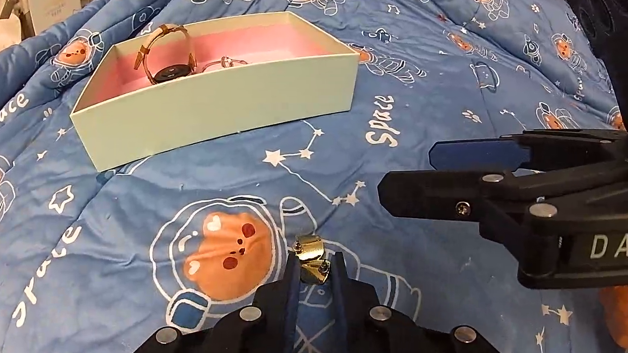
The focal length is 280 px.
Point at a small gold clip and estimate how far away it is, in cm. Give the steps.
Location: (312, 260)
Endpoints: (306, 235), (318, 284)
Size in pixels = √((318 - 306)² + (284 - 235)²) = 50 px
Actual size ≈ 2.3 cm
Distance from the camera = focal length · actual size / size in pixels = 280 · 2.3 / 50 = 12.9 cm
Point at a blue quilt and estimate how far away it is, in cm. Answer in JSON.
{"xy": [227, 175], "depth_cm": 15.3}
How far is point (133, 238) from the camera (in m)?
0.117
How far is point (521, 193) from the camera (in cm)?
6.4
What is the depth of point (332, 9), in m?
0.349
